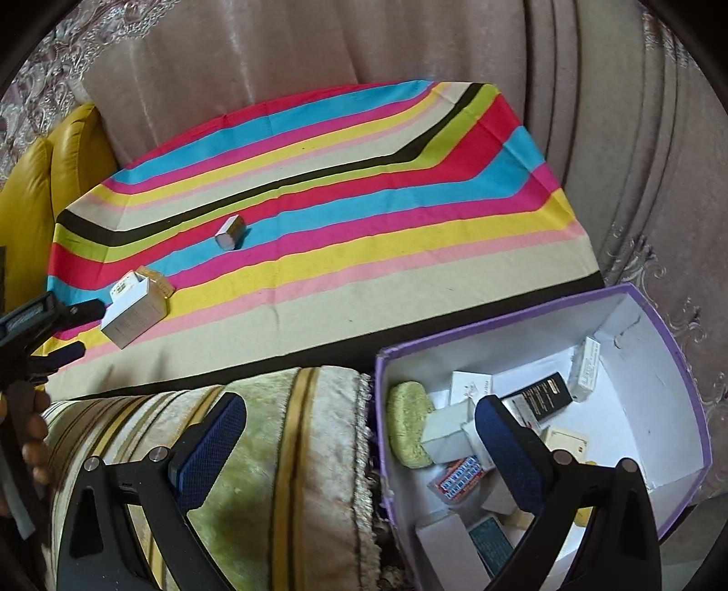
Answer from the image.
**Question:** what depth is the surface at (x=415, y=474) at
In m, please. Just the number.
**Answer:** 0.224

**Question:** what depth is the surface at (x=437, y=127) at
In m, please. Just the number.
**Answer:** 0.400

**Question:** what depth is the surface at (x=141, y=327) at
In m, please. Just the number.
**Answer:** 0.254

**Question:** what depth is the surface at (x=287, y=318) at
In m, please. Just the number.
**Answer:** 0.241

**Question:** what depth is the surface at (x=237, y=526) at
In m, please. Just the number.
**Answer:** 0.093

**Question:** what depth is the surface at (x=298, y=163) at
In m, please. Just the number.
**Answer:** 0.485

